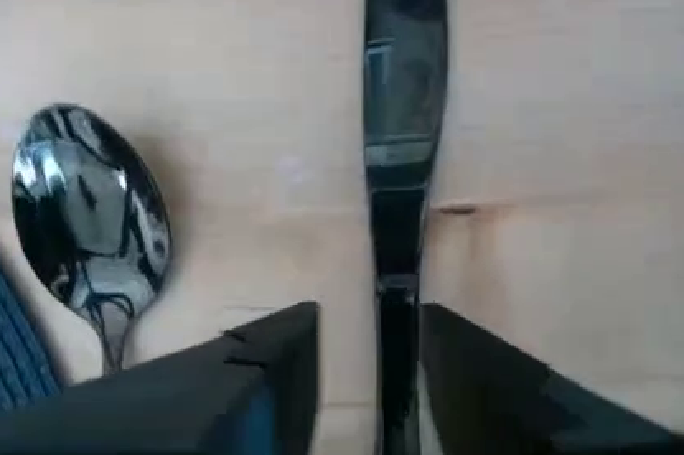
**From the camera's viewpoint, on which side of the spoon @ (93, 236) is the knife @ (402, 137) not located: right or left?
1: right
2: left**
2

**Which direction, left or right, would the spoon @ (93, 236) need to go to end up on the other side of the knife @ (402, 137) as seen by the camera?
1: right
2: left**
1

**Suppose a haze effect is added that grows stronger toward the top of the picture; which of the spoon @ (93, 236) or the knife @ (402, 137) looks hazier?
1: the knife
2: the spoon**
1

